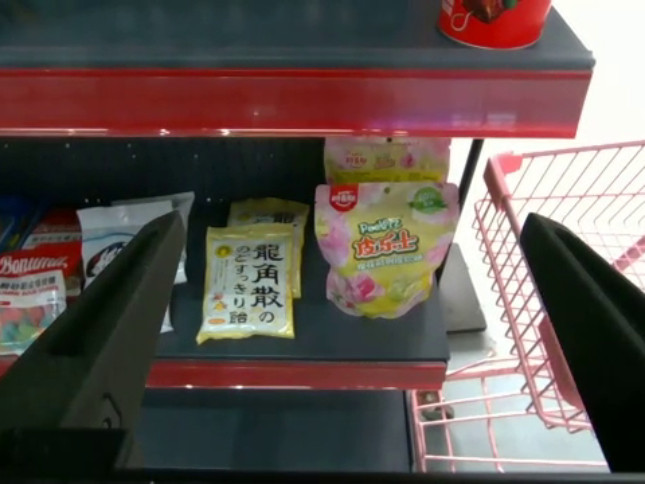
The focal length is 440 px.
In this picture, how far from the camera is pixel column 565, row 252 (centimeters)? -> Its depth is about 10.2 cm.
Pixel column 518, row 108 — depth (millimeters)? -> Roughly 289 mm from the viewpoint.
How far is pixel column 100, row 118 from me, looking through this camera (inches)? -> 10.9 in or so.
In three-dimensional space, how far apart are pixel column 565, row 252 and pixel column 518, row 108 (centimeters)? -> They're about 21.9 cm apart.
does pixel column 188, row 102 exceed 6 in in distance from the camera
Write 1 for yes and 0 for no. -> 1
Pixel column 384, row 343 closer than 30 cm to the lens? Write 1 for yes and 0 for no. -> 0
